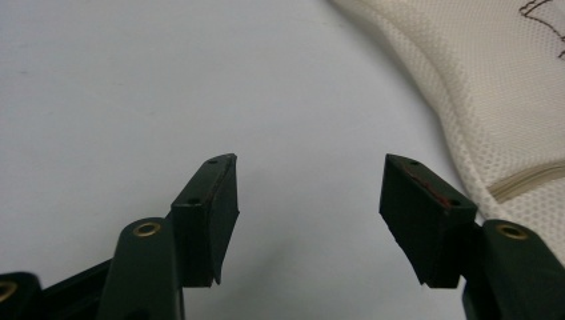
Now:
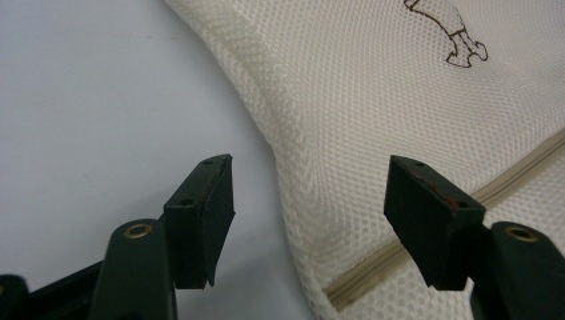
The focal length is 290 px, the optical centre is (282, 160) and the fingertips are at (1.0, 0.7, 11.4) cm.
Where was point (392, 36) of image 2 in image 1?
[509, 35]
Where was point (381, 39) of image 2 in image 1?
[501, 36]
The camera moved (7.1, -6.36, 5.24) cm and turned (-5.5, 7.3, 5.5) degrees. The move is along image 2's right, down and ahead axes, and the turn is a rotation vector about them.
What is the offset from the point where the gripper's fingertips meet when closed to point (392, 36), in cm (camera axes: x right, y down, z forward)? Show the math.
Match in image 1: (509, 35)
Lens distortion: small
Corrected for the turn = (509, 35) rotated by (5.5, -7.3, -5.5) degrees = (450, -6)
Disparity in x = 450 - 392 = 58 px
Pixels from centre = 450 - 282 = 168 px
Depth = (focal length * move right - pixels from centre * move ahead) / disparity = (290 * 7.1 - 168 * 5.24) / 58 = (2059 - 880.32) / 58 = 1178.68 / 58 = 20.3 cm
Right of the camera = (x - centre x) * depth / focal length = (392 - 282) * 20.3 / 290 = 7.7 cm
Down from the camera = (y - centre y) * depth / focal length = (36 - 160) * 20.3 / 290 = -8.7 cm
Offset = (right, down, depth) - fingertips = (7.7, -8.7, 20.3) - (1.0, 0.7, 11.4) = (6.7, -9.4, 8.9) cm
Between the fingers? no
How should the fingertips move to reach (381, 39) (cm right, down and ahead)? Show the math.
Match in image 1: (501, 36)
Lens distortion: small
Corrected for the turn = (501, 36) rotated by (5.5, -7.3, -5.5) degrees = (443, -5)
Disparity in x = 443 - 381 = 62 px
Pixels from centre = 443 - 282 = 161 px
Depth = (focal length * move right - pixels from centre * move ahead) / disparity = (290 * 7.1 - 161 * 5.24) / 62 = (2059 - 843.64) / 62 = 1215.36 / 62 = 19.6 cm
Right of the camera = (x - centre x) * depth / focal length = (381 - 282) * 19.6 / 290 = 6.7 cm
Down from the camera = (y - centre y) * depth / focal length = (39 - 160) * 19.6 / 290 = -8.2 cm
Offset = (right, down, depth) - fingertips = (6.7, -8.2, 19.6) - (1.0, 0.7, 11.4) = (5.7, -8.9, 8.2) cm
Between the fingers? no
